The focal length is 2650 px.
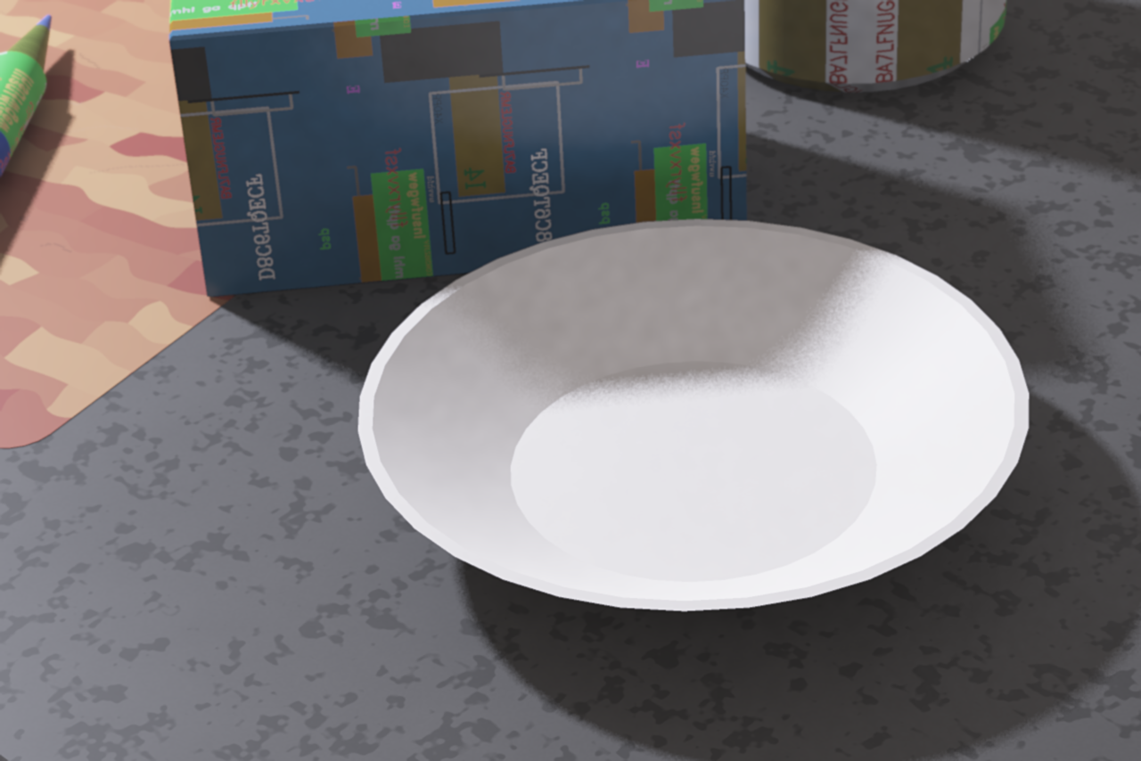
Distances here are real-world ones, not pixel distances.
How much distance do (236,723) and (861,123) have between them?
27.1 cm

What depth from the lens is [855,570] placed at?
0.524 metres

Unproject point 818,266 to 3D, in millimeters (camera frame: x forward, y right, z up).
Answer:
(619, 58, 27)

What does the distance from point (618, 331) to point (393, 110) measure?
0.076 metres

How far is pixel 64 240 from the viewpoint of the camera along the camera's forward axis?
0.681m

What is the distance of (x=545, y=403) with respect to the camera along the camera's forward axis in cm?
60.5

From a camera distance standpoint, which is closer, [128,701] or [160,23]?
[128,701]

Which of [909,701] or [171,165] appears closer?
[909,701]

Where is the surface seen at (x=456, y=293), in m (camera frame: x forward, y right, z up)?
(0.610, -0.026, 0.020)

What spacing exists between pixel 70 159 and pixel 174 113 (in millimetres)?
34

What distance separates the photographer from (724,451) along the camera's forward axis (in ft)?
1.927

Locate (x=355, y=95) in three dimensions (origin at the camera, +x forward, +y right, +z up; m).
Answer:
(0.627, -0.051, 0.067)

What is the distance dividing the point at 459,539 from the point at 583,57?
0.142 meters

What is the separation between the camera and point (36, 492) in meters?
0.593

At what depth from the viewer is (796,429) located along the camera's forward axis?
0.593m

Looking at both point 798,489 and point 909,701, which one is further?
point 798,489

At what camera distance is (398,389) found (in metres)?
0.584

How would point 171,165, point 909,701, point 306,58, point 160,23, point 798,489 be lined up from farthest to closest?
point 160,23
point 171,165
point 306,58
point 798,489
point 909,701

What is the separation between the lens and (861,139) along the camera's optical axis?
0.704 metres

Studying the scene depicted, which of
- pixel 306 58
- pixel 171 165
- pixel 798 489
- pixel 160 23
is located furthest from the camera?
pixel 160 23

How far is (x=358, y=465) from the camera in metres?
0.596

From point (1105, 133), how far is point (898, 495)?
0.583 feet

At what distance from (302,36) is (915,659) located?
0.206 metres
